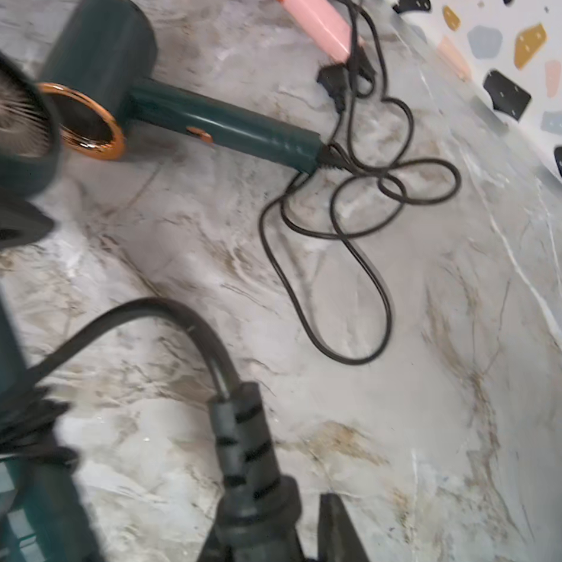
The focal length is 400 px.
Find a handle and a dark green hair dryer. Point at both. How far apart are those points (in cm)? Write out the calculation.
Handle: at (193, 115), depth ≈ 33.4 cm
Dark green hair dryer: at (102, 90), depth ≈ 30.6 cm
Difference across the image ≈ 6.4 cm
Depth difference = 33.4 − 30.6 = 2.8 cm
Total distance = √(difference across the image² + depth difference²) = √(6.4² + 2.8²) = 7.0 cm
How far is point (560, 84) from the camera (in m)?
0.40
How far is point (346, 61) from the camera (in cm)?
40.4
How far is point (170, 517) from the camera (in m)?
0.28
